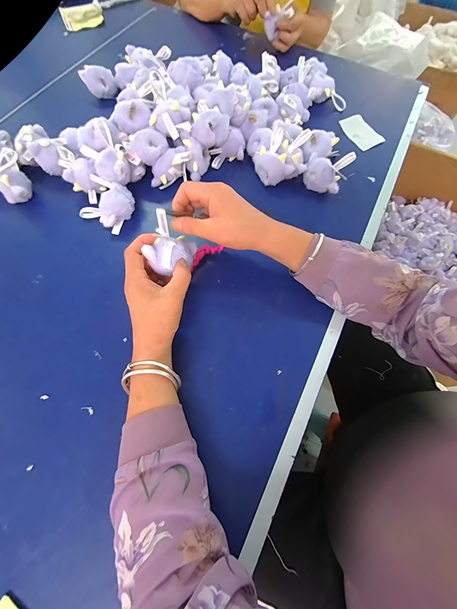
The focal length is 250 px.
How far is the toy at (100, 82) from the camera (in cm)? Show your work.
Edges: (79, 77), (114, 77)
True size ≈ 7.5 cm
Size in the image = 114 - 79 = 35 px
Depth = focal length * true size / size in the image = 250 * 7.5 / 35 = 53.6 cm
